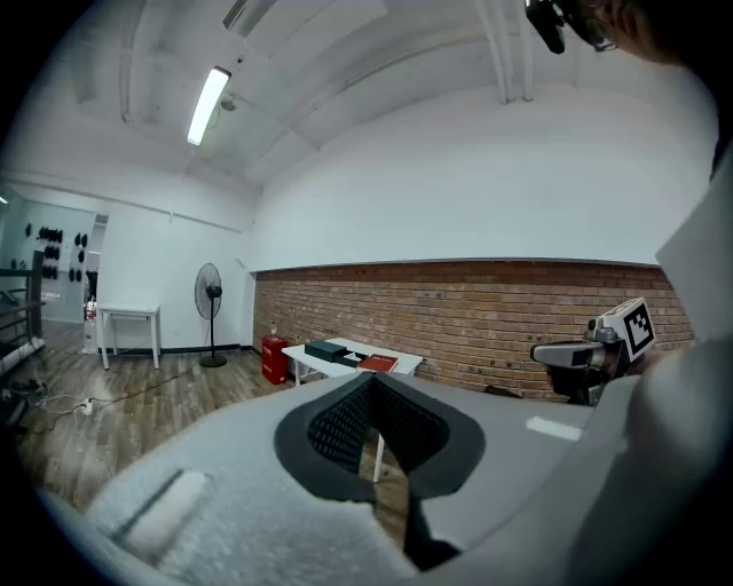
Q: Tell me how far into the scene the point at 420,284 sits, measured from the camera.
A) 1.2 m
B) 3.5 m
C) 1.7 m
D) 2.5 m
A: A
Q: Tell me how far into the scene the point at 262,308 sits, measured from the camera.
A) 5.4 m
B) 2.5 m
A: B
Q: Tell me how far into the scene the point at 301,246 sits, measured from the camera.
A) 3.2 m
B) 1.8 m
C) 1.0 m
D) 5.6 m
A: B
